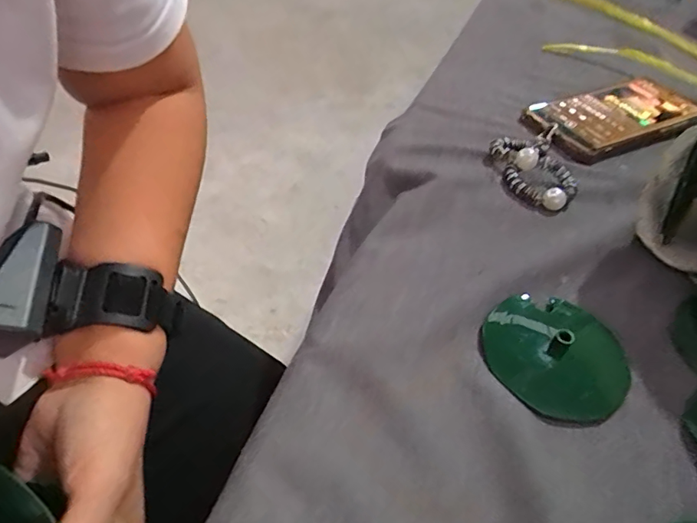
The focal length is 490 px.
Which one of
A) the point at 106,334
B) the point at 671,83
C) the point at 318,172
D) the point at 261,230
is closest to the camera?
the point at 106,334

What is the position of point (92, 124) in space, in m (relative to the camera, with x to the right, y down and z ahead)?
(-0.163, -0.087, 0.314)

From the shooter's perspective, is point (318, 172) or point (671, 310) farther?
point (318, 172)

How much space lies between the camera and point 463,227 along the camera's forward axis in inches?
12.66

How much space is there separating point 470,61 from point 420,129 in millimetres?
183

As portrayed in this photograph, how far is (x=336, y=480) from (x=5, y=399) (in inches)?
7.08

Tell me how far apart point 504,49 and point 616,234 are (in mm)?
325

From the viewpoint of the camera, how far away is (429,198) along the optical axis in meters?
0.342

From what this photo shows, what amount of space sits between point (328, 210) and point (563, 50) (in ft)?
2.706

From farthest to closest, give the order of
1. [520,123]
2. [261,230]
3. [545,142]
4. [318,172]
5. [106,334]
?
[318,172], [261,230], [520,123], [545,142], [106,334]

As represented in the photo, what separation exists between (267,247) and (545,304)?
1.031 metres

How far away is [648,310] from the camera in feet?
0.964

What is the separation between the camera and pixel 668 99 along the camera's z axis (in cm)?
45.6

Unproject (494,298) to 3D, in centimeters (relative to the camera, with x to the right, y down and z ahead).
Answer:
(8.7, 2.2, 28.6)

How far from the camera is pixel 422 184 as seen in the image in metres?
0.351

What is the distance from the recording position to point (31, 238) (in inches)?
10.43

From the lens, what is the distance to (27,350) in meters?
0.269

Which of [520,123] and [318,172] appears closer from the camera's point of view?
[520,123]

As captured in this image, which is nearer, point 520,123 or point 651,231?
point 651,231

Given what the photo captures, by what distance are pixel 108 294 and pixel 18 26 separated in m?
0.130

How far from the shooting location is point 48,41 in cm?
20.7

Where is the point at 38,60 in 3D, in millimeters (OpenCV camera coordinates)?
(-132, -86, 210)

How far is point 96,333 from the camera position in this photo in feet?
0.872
